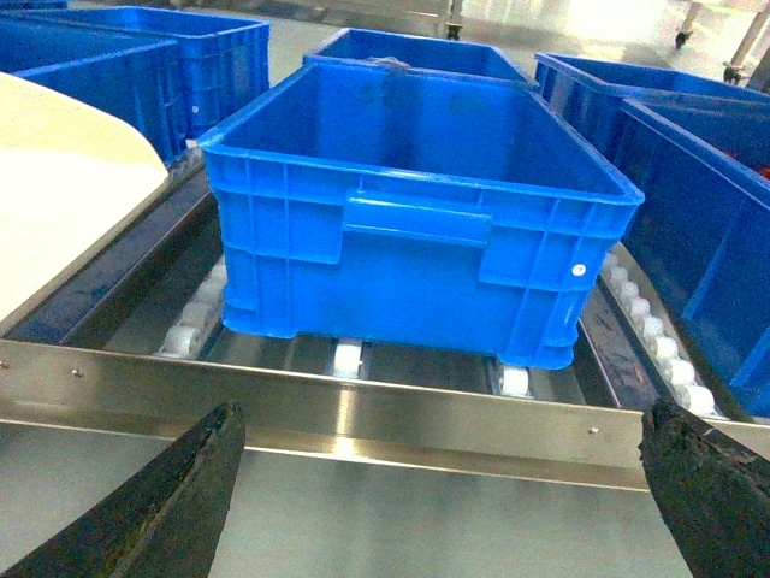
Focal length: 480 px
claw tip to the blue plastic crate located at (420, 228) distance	25 centimetres
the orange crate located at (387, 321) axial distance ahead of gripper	can't see any orange crate
